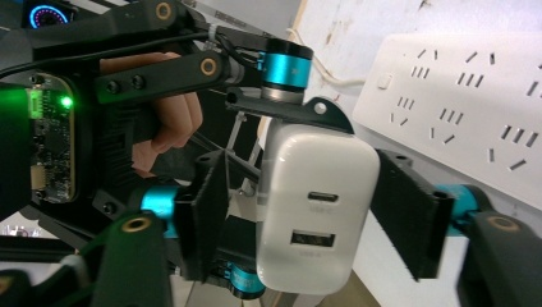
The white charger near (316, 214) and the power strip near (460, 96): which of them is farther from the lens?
the power strip
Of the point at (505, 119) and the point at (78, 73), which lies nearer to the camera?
the point at (78, 73)
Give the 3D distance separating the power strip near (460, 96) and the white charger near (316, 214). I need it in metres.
0.172 m
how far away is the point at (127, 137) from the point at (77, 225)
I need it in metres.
0.033 m
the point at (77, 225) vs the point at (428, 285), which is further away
the point at (428, 285)
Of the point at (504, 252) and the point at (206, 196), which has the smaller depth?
the point at (504, 252)
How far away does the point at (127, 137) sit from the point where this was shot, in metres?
0.099 m
